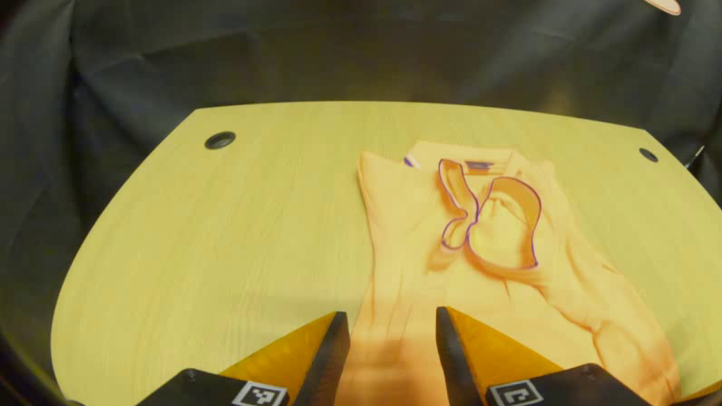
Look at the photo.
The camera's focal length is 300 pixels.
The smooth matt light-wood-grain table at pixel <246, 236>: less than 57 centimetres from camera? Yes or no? Yes
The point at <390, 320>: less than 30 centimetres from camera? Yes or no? Yes
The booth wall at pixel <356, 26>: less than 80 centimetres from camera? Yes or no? Yes
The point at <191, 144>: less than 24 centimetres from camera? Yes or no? No
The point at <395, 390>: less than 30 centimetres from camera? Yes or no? Yes
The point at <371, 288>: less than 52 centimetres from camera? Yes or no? Yes
